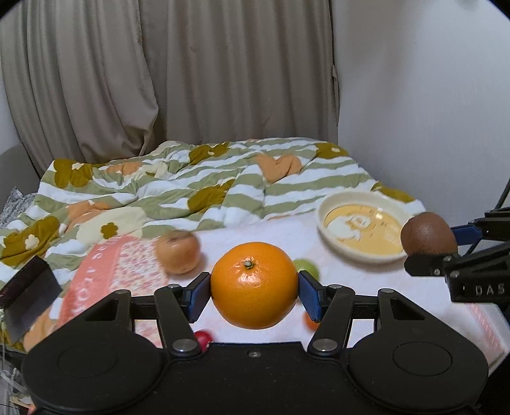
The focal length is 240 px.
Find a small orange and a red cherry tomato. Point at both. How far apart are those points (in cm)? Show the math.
Small orange: pixel (254, 280), depth ≈ 12.6 cm
Red cherry tomato: pixel (204, 336), depth ≈ 24.9 cm
Offset in the image plane ≈ 11.5 cm
Depth offset = 24.9 − 12.6 = 12.3 cm
Total distance = √(offset in the image plane² + depth offset²) = √(11.5² + 12.3²) = 16.8 cm
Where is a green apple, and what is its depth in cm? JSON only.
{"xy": [307, 264], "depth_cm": 29.8}
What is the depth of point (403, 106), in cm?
77.8
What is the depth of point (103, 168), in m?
0.999
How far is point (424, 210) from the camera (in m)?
0.596
